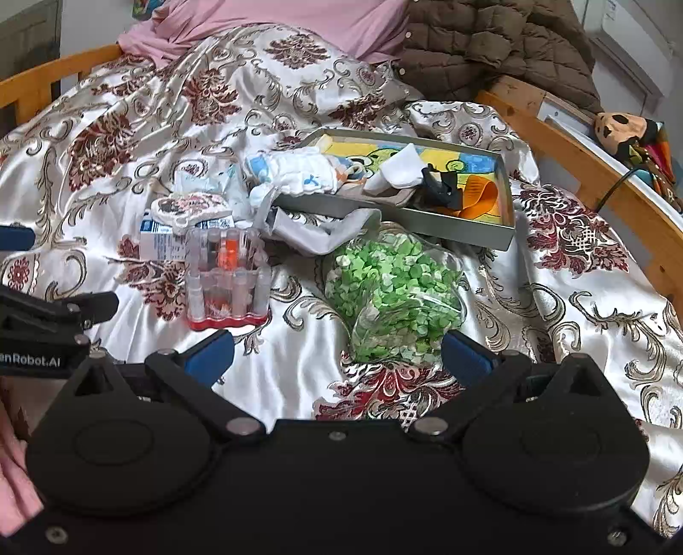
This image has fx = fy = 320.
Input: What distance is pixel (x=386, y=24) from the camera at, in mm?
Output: Looks like 923 mm.
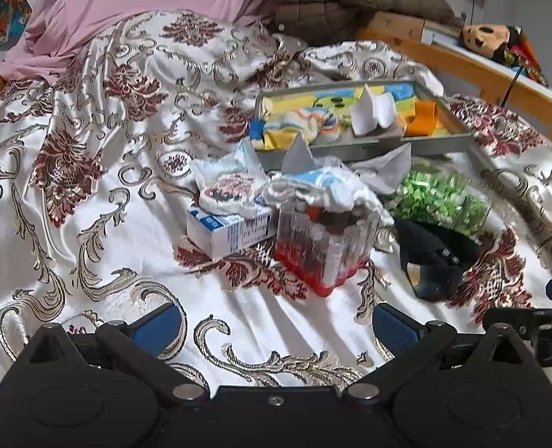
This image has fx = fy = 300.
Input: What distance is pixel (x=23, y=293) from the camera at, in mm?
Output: Looks like 197 mm.
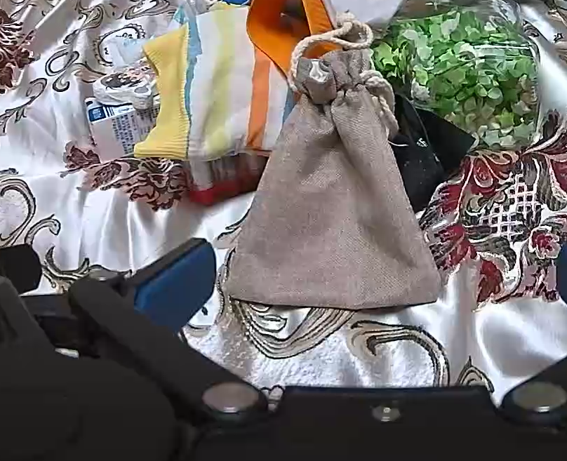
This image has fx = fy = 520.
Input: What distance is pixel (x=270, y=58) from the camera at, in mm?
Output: Looks like 301 mm.
